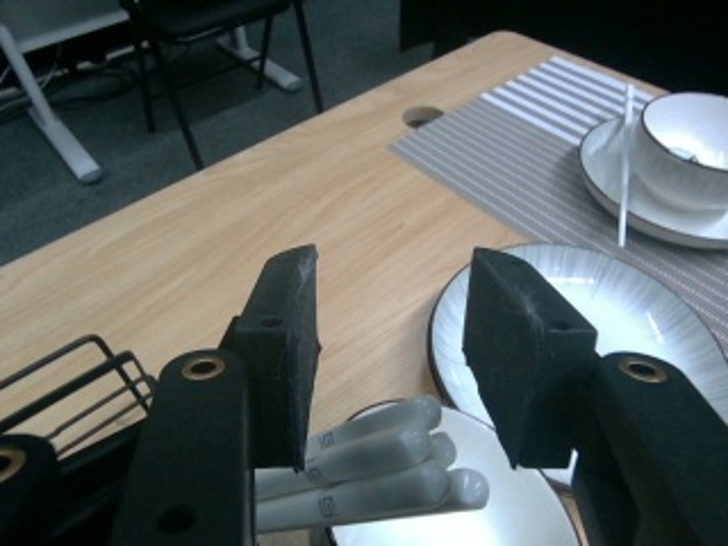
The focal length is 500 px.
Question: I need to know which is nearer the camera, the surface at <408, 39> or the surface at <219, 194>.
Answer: Should be the surface at <219, 194>.

